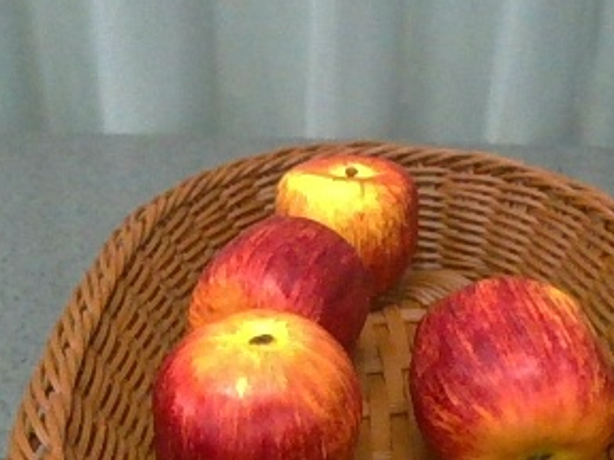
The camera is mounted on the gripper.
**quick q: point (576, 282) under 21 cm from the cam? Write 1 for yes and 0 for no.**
0

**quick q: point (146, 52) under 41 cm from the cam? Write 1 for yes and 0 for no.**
0

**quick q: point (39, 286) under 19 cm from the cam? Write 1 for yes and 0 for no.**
0

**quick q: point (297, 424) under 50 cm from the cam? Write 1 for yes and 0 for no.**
1

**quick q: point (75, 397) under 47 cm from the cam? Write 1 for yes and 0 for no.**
1

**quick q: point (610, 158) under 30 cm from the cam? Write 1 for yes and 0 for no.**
0

